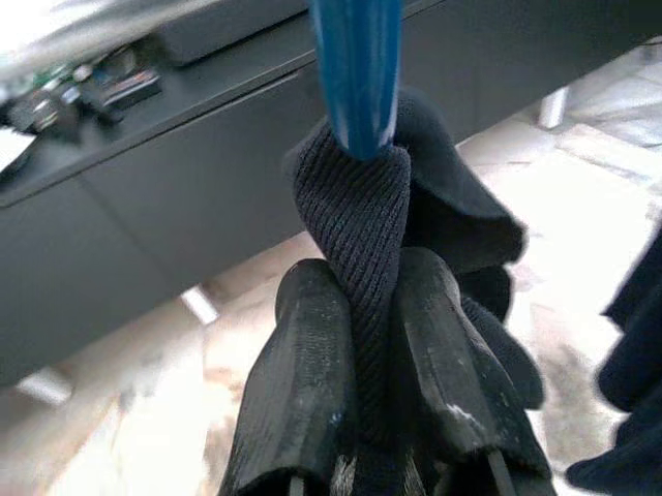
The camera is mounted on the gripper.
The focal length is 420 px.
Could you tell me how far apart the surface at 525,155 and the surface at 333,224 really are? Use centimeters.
About 122 centimeters apart.
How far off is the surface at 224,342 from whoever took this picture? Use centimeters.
99 centimeters or so.
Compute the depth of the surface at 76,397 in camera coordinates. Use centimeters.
I'd say 98 centimeters.
